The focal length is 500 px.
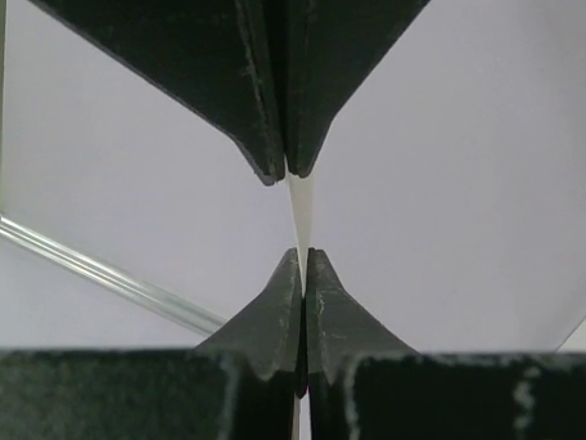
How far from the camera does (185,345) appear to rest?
862 millimetres

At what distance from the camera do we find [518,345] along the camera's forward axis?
758 mm

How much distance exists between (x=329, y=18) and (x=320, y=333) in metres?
0.05

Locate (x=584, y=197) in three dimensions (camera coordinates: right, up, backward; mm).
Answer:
(372, 29, -623)

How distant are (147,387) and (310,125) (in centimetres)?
6.7

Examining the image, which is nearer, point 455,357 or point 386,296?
point 455,357

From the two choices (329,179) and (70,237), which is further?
(70,237)

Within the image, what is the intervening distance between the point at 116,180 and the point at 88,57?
19.4 centimetres

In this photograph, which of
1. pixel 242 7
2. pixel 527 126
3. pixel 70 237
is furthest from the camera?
pixel 70 237

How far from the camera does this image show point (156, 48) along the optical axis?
2.51 inches

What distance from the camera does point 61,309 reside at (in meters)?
0.84

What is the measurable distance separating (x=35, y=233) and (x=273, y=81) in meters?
0.95

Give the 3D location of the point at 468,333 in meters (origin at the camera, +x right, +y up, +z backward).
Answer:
(0.271, -0.175, -0.773)

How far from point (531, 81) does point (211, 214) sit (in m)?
0.49

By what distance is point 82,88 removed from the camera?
0.74 meters

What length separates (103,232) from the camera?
87.0 cm

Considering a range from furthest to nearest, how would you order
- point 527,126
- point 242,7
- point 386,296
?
point 386,296
point 527,126
point 242,7

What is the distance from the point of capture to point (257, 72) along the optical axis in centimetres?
7.4

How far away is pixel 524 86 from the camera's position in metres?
0.58

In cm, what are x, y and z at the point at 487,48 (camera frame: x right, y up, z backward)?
(22.8, 20.1, -56.9)

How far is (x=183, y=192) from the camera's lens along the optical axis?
0.78 meters

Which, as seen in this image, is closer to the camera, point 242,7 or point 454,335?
point 242,7
